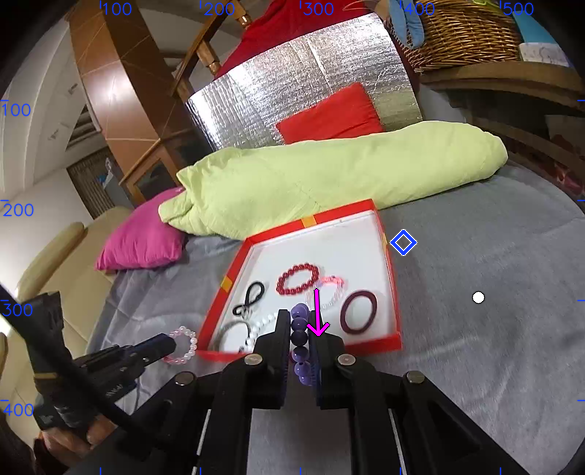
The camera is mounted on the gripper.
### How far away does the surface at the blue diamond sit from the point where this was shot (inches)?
Close to 11.7 in.

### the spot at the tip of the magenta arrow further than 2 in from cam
yes

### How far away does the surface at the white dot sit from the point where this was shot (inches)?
Approximately 7.1 in.

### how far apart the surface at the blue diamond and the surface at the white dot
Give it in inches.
I'd say 5.6 in.

